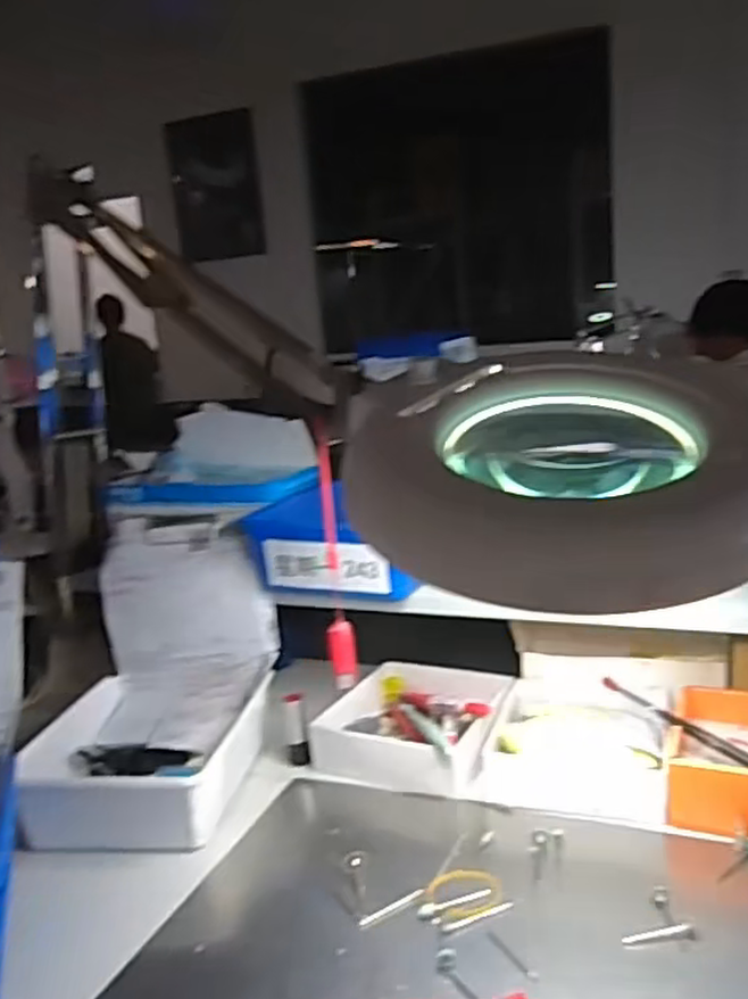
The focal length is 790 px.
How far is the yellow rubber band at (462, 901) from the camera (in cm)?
48.8
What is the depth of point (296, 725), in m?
0.648
